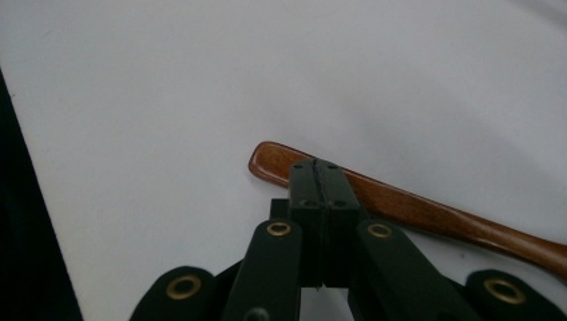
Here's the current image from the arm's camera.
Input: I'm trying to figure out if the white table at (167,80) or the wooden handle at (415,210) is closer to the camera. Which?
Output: The wooden handle.
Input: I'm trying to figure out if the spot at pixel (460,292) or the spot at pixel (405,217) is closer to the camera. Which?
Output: The spot at pixel (460,292).
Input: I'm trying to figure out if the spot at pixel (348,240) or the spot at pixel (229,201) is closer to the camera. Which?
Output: The spot at pixel (348,240).
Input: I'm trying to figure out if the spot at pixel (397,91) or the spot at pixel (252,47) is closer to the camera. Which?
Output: The spot at pixel (397,91).
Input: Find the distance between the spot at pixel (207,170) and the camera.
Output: About 0.123 m.
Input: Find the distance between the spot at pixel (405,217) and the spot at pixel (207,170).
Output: About 0.079 m.
